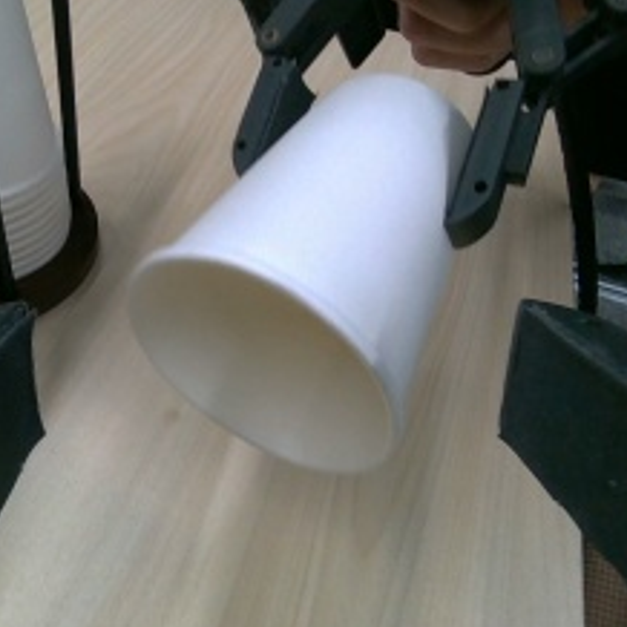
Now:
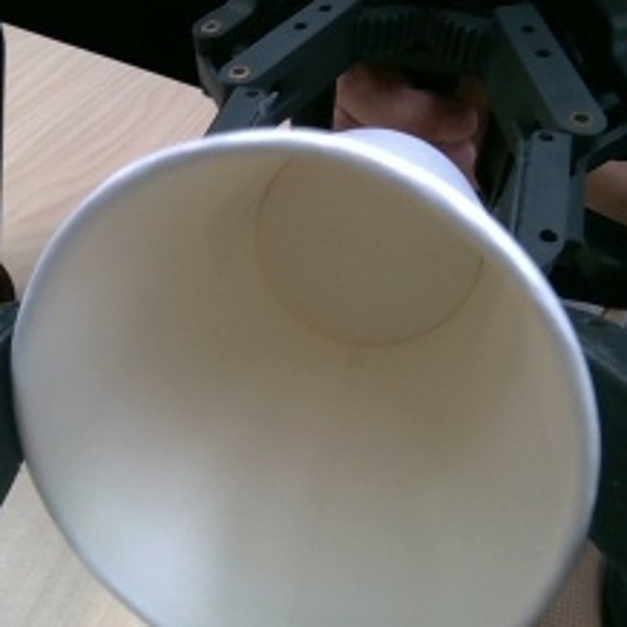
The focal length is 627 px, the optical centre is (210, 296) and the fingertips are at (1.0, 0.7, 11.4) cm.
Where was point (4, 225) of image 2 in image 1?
[82, 154]
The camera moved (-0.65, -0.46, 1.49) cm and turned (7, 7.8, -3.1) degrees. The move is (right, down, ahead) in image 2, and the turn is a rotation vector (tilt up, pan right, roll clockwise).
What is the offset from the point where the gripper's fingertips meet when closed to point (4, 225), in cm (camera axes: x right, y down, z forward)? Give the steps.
Same point in image 1: (82, 154)
Lens distortion: small
Without the rotation = (82, 154) rotated by (-7, -7.8, 3.1) degrees = (0, 220)
Parallax in y = 220 - 225 = -5 px, too small to triangulate
Depth by eye ≈ 32.4 cm
Right of the camera = (x - centre x) · depth / focal length = (4 - 210) · 32.4 / 627 = -10.6 cm
Down from the camera = (y - centre y) · depth / focal length = (225 - 296) · 32.4 / 627 = -3.7 cm
From the fingertips = (right, down, depth) - fingertips = (-10.6, -3.7, 32.4) - (1.0, 0.7, 11.4) = (-11.6, -4.4, 21.0) cm
Between the fingers? no
